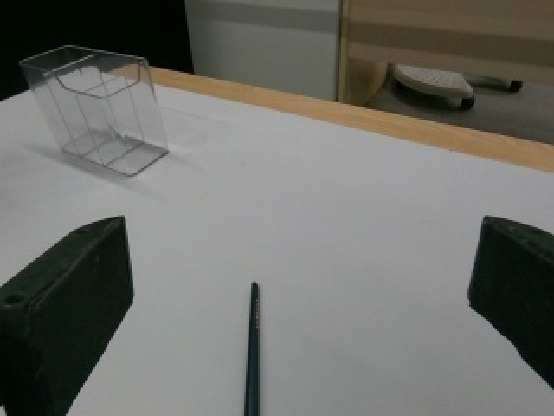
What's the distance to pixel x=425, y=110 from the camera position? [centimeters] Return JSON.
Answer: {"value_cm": 175.2}
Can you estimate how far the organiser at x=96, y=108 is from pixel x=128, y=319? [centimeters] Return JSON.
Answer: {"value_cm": 19.8}
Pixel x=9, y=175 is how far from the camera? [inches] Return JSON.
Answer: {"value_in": 15.2}
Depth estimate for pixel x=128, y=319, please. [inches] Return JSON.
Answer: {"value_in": 9.6}
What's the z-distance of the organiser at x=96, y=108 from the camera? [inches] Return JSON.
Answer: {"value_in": 13.2}
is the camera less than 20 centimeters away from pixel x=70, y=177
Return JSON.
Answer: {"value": false}
